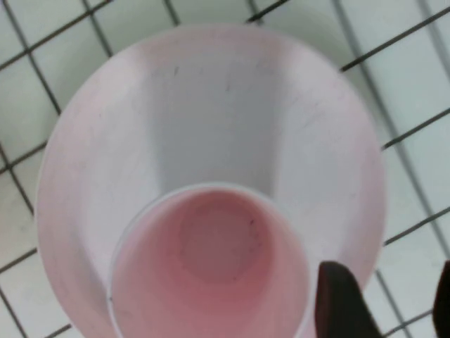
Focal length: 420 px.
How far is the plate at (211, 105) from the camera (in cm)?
26.1
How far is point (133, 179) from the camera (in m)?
0.280
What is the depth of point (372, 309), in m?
0.279
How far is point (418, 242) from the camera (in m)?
0.271
